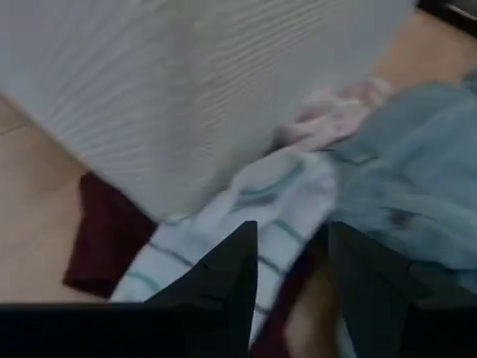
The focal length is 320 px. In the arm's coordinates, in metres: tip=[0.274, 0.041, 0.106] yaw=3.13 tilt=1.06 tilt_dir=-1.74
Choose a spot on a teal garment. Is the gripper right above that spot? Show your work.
Teal garment: at (458, 169)
Spot straight below the gripper: (234, 327)
Offset right in the picture ≈ 0.127 m
Offset up in the picture ≈ 0.085 m
Picture right, in the arm's axes = (cos(yaw), sin(yaw)) = (cos(3.13), sin(3.13)) = (-1.000, 0.012)
Picture up, in the arm's axes = (-sin(yaw), cos(yaw)) = (-0.012, -1.000)
Move = offset right × picture right + offset up × picture up = 0.127 × (-1.000, 0.012) + 0.085 × (-0.012, -1.000) = (-0.128, -0.083) m
Target = tip + move = (0.274, 0.041) + (-0.128, -0.083) = (0.146, -0.042) m
Distance to move = √((-0.128)² + (-0.083)²) = 0.153 m
Lined up (within 0.02 m)? 0.153 ≥ 0.02, so no
